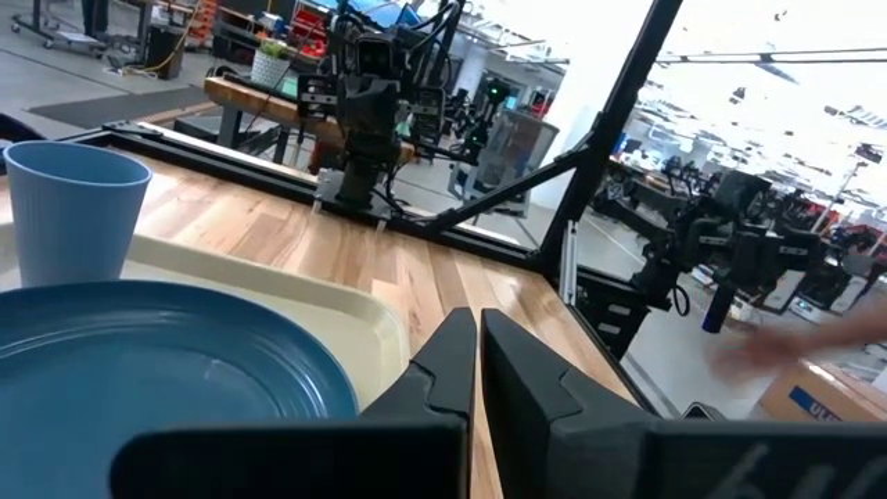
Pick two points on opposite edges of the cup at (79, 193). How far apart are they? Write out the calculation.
True size ≈ 10.2 cm
Edges: (75, 143), (87, 280)
Size in pixels = √((87 − 75)² + (280 − 143)²) = 138 px
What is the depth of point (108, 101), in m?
3.555
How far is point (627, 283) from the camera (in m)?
0.900
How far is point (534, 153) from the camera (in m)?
3.044
